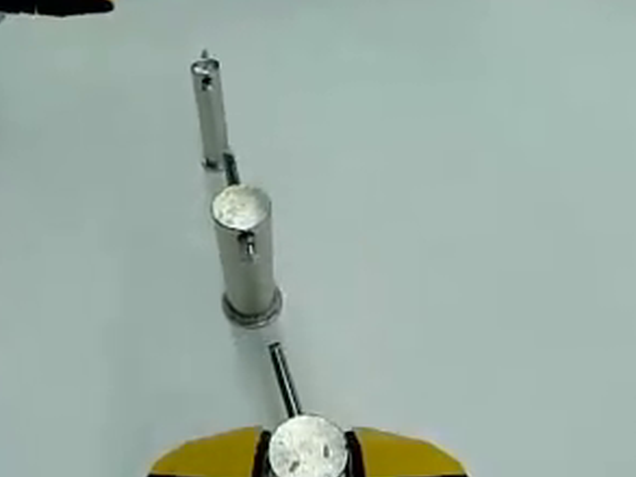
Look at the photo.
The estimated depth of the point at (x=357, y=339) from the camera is 0.192 m.
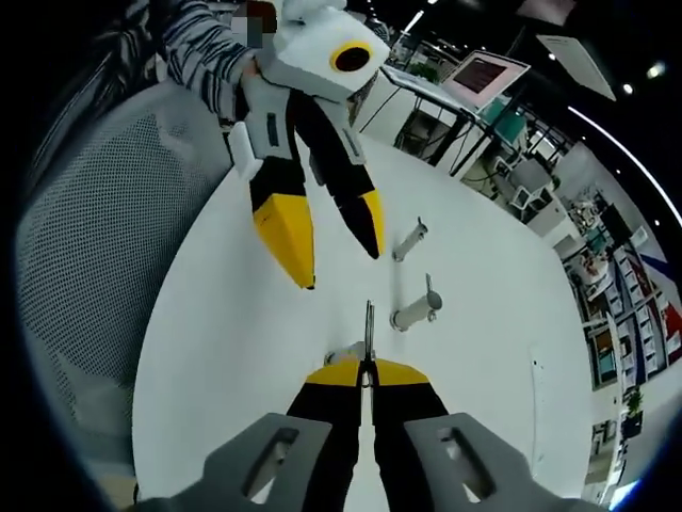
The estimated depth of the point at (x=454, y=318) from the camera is 0.283 m.
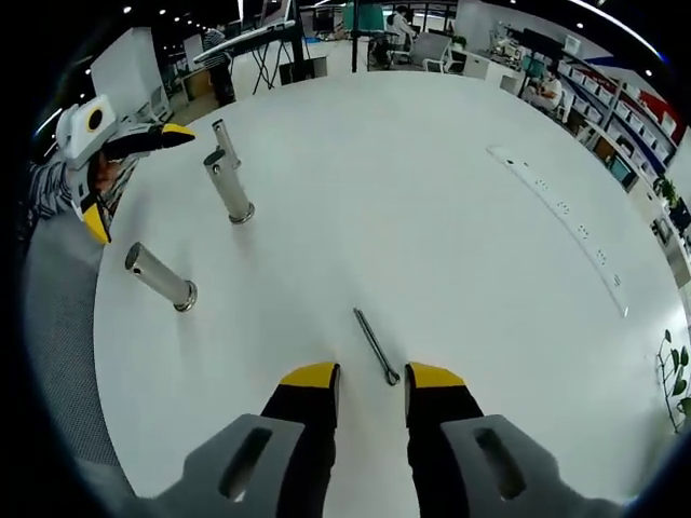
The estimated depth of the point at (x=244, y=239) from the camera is 0.172 m.
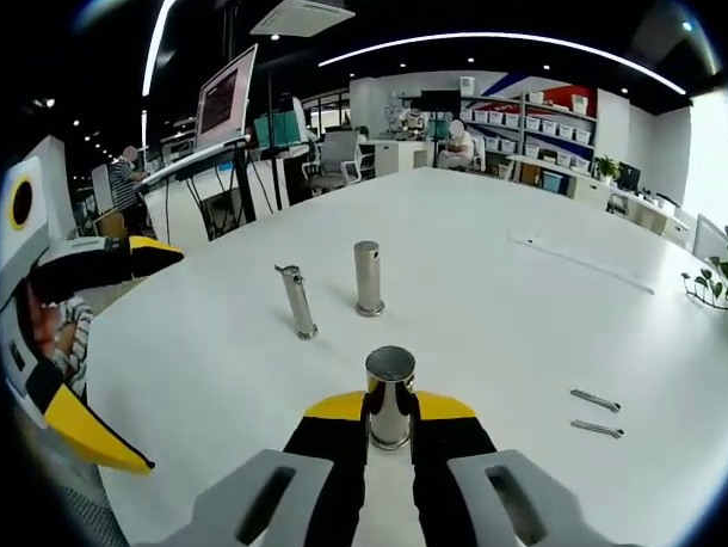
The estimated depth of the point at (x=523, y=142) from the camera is 3.501 m.
